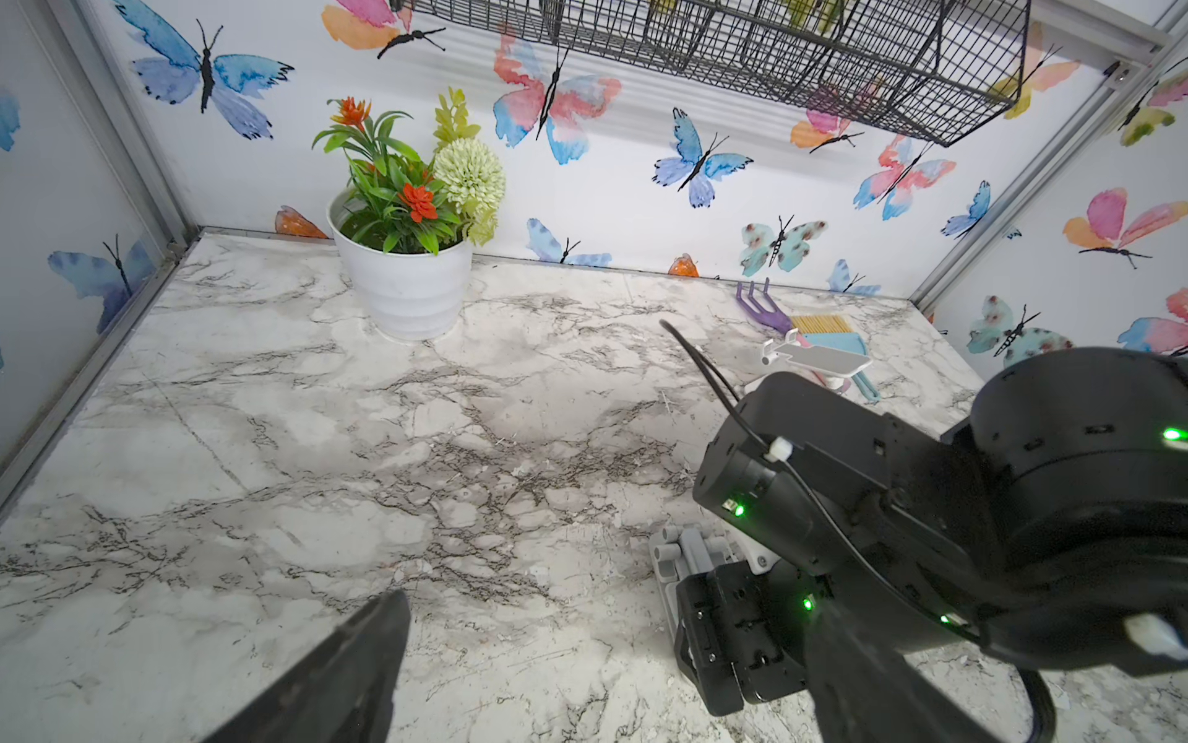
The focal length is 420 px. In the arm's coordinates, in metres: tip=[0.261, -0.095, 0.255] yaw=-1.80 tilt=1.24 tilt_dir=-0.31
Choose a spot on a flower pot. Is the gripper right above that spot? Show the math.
Flower pot: at (410, 290)
Going straight down, the gripper lands at: (507, 736)
Offset right in the image ≈ -0.142 m
Offset up in the image ≈ 0.296 m
Image right, in the arm's axes = (cos(yaw), sin(yaw)) = (cos(-1.80), sin(-1.80)) = (-0.227, -0.974)
Image up, in the arm's axes = (-sin(yaw), cos(yaw)) = (0.974, -0.227)
Move = offset right × image right + offset up × image up = -0.142 × (-0.227, -0.974) + 0.296 × (0.974, -0.227) = (0.321, 0.071) m
Goal = tip + move = (0.261, -0.095) + (0.321, 0.071) = (0.582, -0.024) m
Length of the move = √(0.321² + 0.071²) = 0.329 m
Lined up (within 0.02 m)? 0.329 ≥ 0.02, so no
